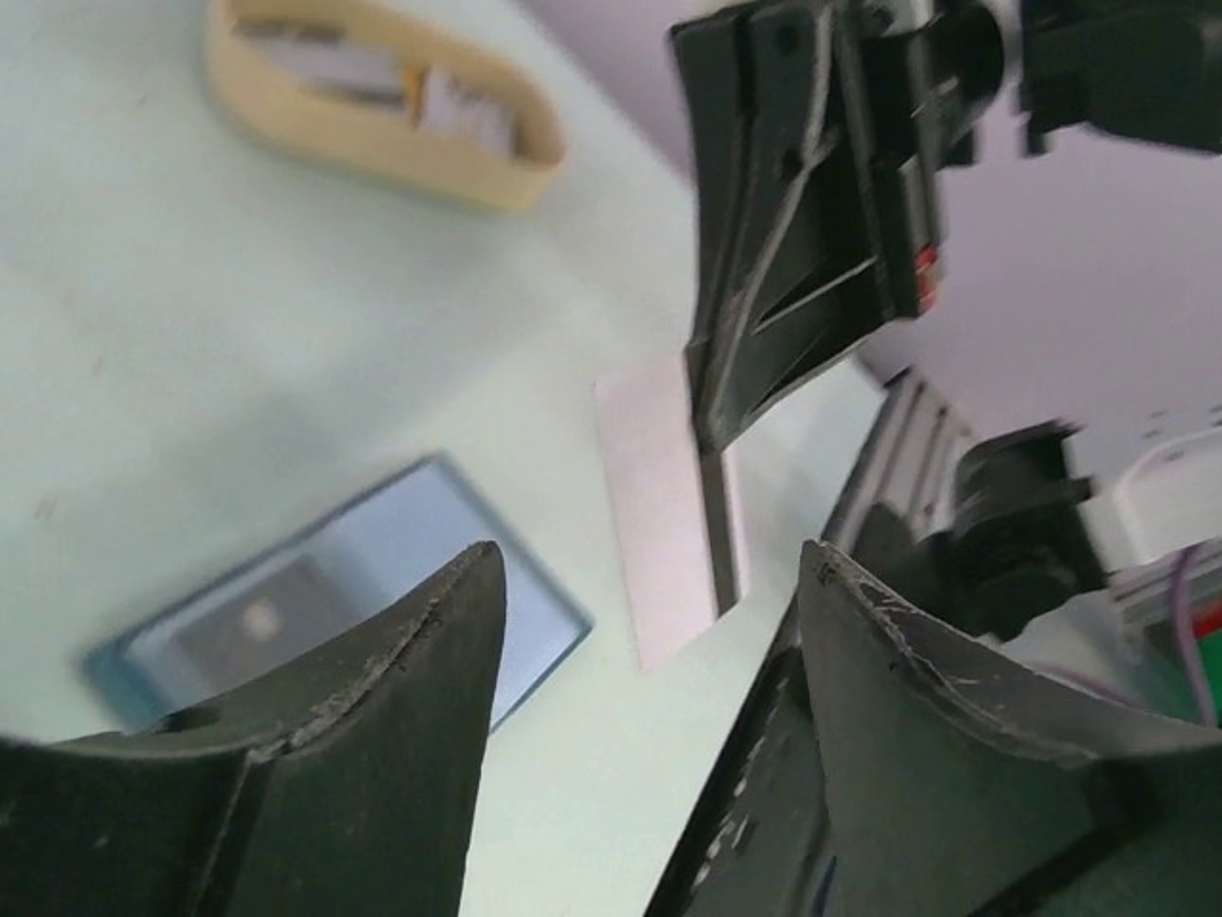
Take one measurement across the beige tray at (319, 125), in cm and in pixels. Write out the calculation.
True size ≈ 19.3 cm
Edges: (205, 40), (563, 143)
Size in pixels = √((563 - 205)² + (143 - 40)²) = 373 px
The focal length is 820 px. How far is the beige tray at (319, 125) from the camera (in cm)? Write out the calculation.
Depth = focal length · true size / size in pixels = 820 · 19.3 / 373 = 42.4 cm
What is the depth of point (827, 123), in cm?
23.4
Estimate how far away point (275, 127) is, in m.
0.387
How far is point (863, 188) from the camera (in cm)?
24.3
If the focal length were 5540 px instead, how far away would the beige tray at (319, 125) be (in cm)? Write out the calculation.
Depth = focal length · true size / size in pixels = 5540 · 19.3 / 373 = 286.7 cm
